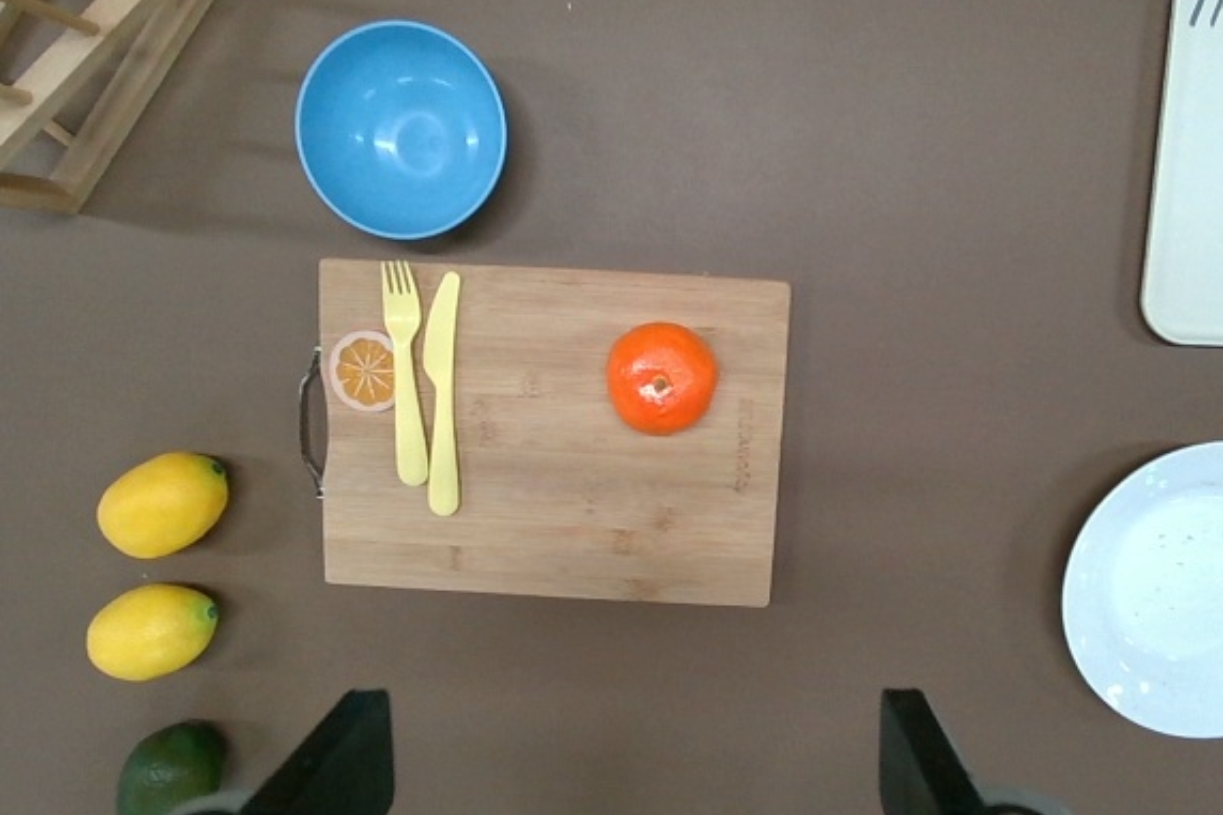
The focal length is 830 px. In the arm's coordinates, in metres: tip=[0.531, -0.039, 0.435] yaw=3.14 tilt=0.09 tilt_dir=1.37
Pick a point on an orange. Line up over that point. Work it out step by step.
Orange: at (661, 379)
Where the gripper would land: (685, 387)
Error right in the picture ≈ -0.015 m
Error up in the picture ≈ 0.006 m
Picture right, in the arm's axes = (cos(yaw), sin(yaw)) = (cos(3.14), sin(3.14)) = (-1.000, 0.002)
Picture up, in the arm's axes = (-sin(yaw), cos(yaw)) = (-0.002, -1.000)
Move = error right · picture right + error up · picture up = -0.015 · (-1.000, 0.002) + 0.006 · (-0.002, -1.000) = (0.015, -0.006) m
Target = tip + move = (0.531, -0.039) + (0.015, -0.006) = (0.546, -0.045) m
Distance to move = √(0.015² + (-0.006)²) = 0.016 m
Lined up before the move (within 0.02 m)? 0.016 < 0.02, so yes
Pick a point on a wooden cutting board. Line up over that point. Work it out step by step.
Wooden cutting board: at (556, 495)
Where the gripper would land: (685, 387)
Error right in the picture ≈ -0.097 m
Error up in the picture ≈ -0.086 m
Picture right, in the arm's axes = (cos(yaw), sin(yaw)) = (cos(3.14), sin(3.14)) = (-1.000, 0.002)
Picture up, in the arm's axes = (-sin(yaw), cos(yaw)) = (-0.002, -1.000)
Move = error right · picture right + error up · picture up = -0.097 · (-1.000, 0.002) + (-0.086) · (-0.002, -1.000) = (0.097, 0.086) m
Target = tip + move = (0.531, -0.039) + (0.097, 0.086) = (0.628, 0.047) m
Distance to move = √(0.097² + 0.086²) = 0.130 m
Lined up before the move (within 0.02 m)? 0.130 ≥ 0.02, so no
